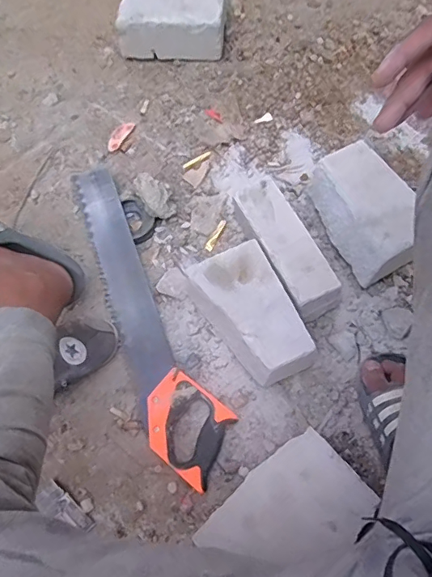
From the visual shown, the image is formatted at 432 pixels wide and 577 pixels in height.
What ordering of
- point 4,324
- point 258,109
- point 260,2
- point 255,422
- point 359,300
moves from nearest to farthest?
point 4,324
point 255,422
point 359,300
point 258,109
point 260,2

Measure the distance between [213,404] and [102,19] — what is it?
35.26 inches

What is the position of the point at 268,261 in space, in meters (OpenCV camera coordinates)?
(0.078, -0.038, 0.710)

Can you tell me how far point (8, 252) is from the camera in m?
0.64

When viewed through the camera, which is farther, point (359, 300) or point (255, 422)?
point (359, 300)

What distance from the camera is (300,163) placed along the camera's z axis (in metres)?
0.86

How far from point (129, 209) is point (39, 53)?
47.1 cm

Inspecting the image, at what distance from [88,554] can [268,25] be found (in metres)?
1.05

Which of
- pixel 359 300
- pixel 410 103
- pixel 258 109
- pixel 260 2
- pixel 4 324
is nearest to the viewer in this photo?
pixel 410 103

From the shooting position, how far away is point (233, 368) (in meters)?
0.72

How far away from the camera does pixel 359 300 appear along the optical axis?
745mm

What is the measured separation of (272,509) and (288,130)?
666 mm

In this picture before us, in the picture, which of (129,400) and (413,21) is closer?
(129,400)

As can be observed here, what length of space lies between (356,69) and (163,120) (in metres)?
0.40

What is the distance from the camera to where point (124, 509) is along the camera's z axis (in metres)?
0.64

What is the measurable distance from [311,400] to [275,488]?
0.528 feet

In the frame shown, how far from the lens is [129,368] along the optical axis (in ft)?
2.38

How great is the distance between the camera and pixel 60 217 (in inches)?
34.16

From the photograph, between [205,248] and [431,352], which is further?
[205,248]

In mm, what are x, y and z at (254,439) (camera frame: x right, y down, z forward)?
(56, 219, 666)

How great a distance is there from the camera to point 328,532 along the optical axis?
1.782 feet

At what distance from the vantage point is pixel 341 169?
2.461 feet

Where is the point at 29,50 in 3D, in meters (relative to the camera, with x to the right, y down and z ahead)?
(-0.397, -0.504, 1.065)
